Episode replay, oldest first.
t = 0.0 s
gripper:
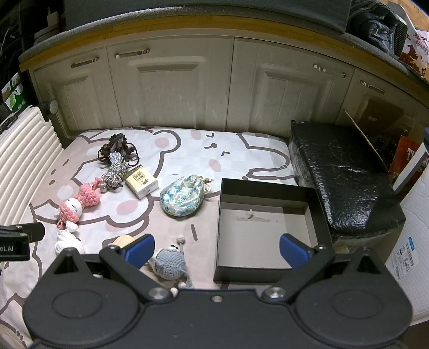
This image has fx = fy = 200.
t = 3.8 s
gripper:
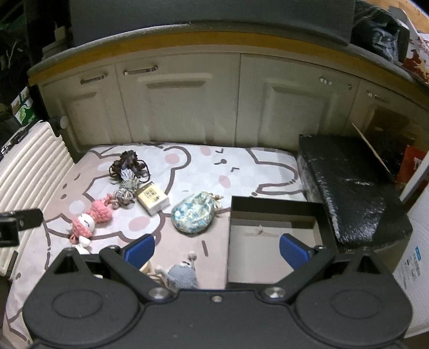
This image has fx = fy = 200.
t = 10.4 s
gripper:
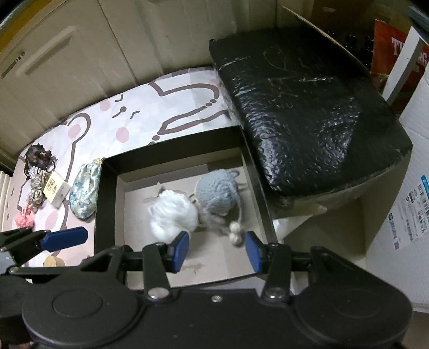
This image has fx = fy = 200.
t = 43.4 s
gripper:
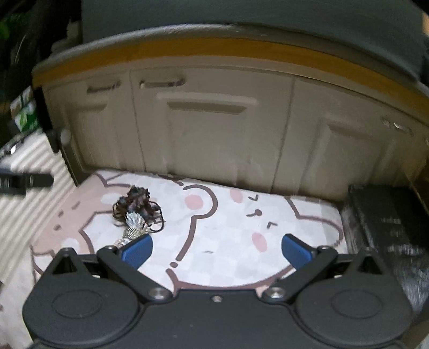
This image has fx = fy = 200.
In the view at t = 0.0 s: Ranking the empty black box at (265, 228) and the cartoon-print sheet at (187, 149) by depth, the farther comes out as the cartoon-print sheet.
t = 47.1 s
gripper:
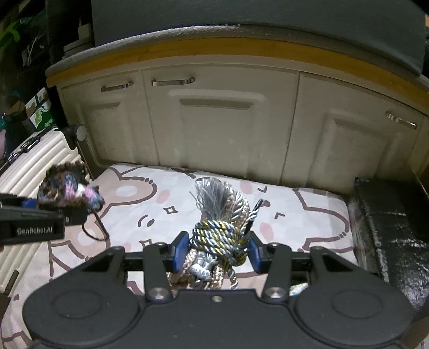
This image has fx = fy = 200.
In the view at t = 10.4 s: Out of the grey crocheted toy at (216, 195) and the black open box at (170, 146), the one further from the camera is the black open box.
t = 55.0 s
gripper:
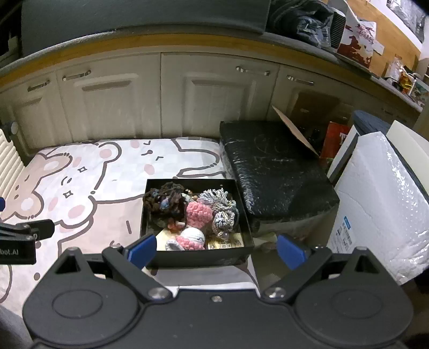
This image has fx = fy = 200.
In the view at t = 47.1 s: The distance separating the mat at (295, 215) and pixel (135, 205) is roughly 360mm.
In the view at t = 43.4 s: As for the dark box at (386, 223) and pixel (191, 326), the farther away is the dark box at (386, 223).
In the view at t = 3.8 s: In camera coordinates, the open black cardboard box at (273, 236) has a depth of 379mm.
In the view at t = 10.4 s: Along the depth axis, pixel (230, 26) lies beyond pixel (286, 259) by 243mm.
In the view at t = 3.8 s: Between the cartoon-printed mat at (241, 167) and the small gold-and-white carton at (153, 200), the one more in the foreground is the small gold-and-white carton.
